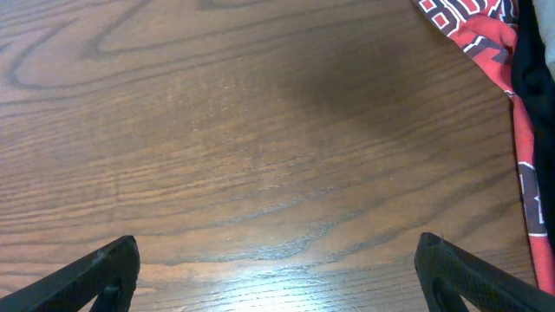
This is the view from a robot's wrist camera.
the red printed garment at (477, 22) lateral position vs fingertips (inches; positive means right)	5.6
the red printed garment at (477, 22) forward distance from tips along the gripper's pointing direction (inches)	5.8
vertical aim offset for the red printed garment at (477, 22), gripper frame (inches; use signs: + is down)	-2.9
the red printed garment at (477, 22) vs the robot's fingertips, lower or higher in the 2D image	higher
